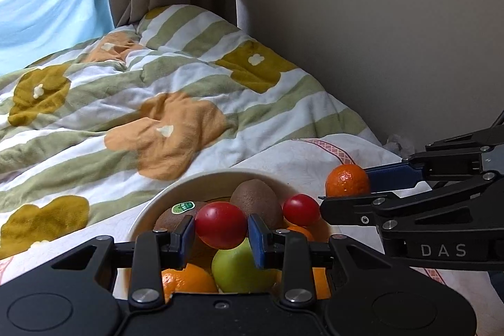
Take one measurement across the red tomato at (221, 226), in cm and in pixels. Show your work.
Physical size ≈ 2.9 cm
Opposite edges: (221, 201), (221, 249)
Size in the image = 249 - 201 = 48 px
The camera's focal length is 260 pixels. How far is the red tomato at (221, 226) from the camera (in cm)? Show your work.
Distance from the camera = focal length * physical size / size in the image = 260 * 2.9 / 48 = 15.7 cm
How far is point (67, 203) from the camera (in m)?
0.462
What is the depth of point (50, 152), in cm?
55.0
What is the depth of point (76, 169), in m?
0.505
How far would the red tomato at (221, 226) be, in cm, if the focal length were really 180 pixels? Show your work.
Distance from the camera = focal length * physical size / size in the image = 180 * 2.9 / 48 = 10.9 cm
